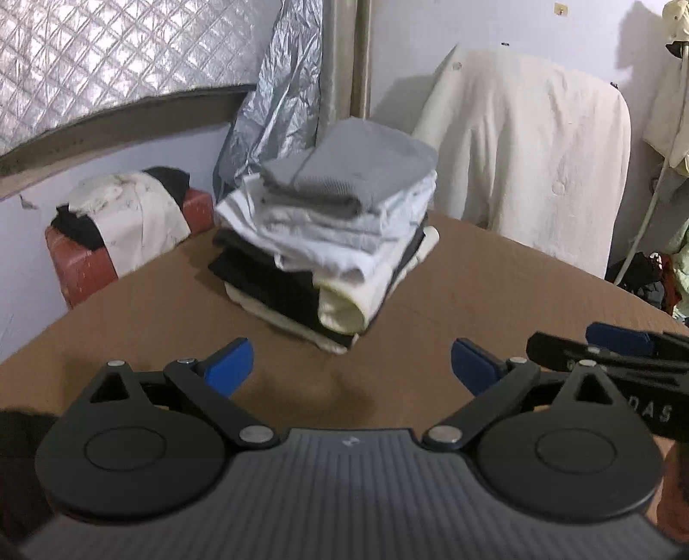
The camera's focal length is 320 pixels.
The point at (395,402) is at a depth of 16.6 in.
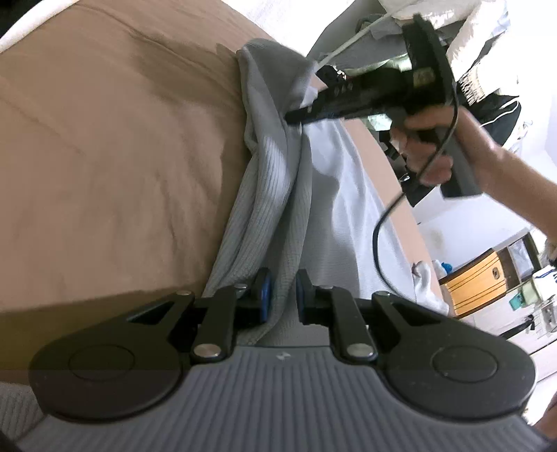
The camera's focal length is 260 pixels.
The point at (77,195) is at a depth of 3.5 in.
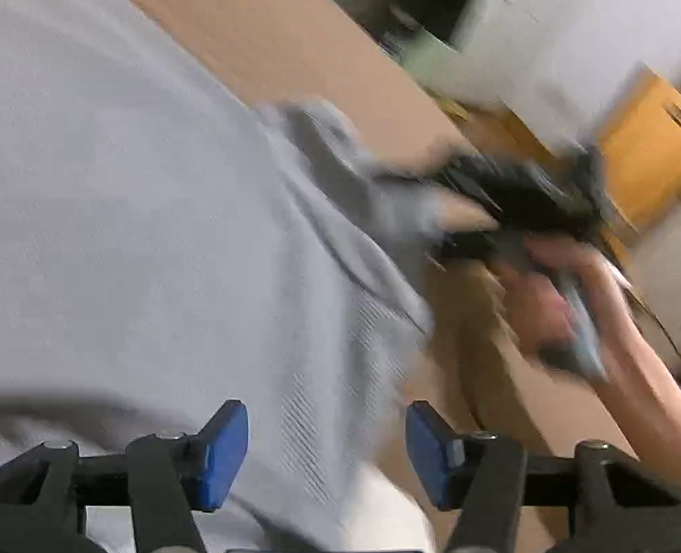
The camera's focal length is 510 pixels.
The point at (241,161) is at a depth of 13.2 in.
